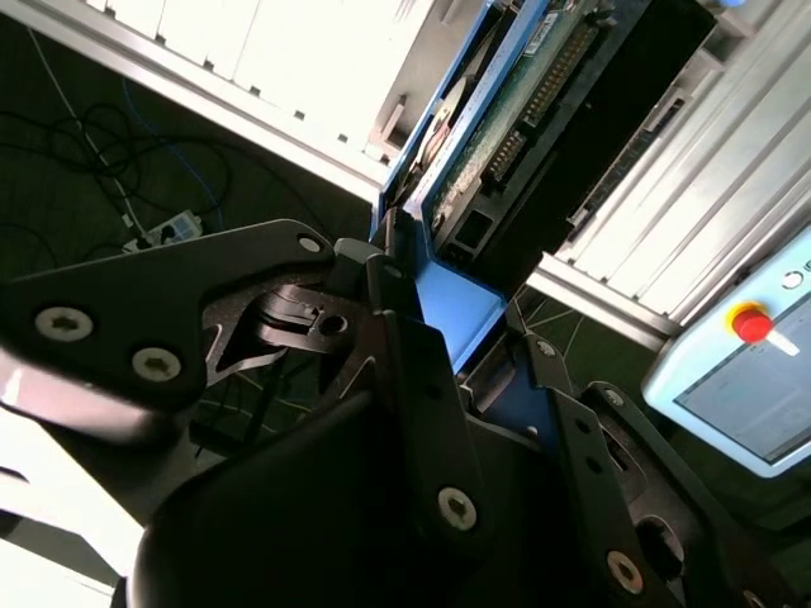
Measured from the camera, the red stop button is 44.1 cm away.
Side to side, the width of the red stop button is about 2.8 cm.
